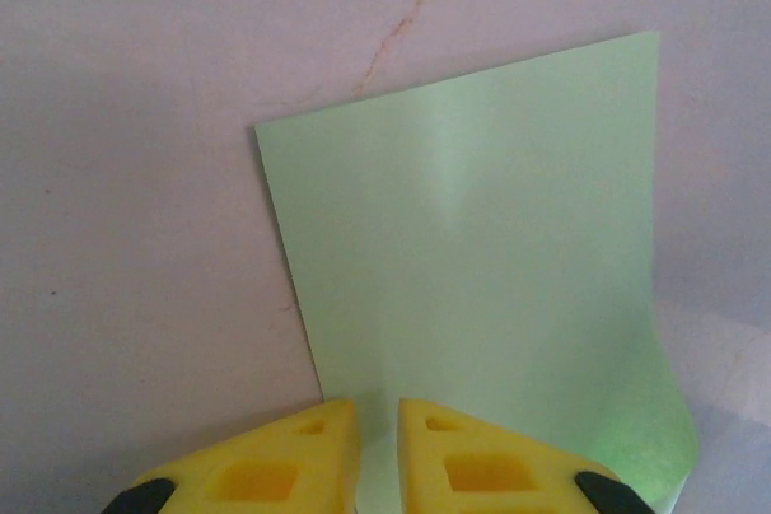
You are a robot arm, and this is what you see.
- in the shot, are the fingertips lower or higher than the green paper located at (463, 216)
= lower
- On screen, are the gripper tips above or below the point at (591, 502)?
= above
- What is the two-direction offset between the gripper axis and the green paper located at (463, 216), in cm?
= 1.8 right and 3.3 up
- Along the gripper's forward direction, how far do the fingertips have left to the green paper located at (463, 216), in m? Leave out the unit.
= 0.023
